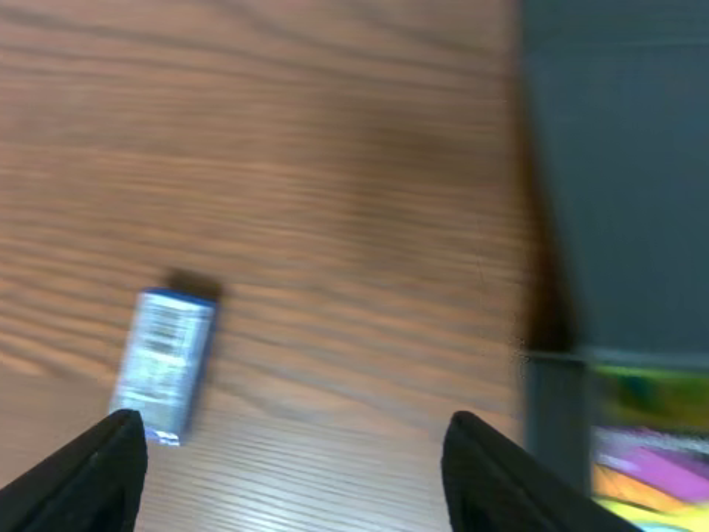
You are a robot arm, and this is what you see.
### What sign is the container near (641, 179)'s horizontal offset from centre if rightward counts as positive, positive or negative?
positive

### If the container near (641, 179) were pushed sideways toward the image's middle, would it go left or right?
left

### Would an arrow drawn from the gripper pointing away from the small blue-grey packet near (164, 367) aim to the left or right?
right

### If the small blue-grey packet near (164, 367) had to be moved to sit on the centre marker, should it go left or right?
right

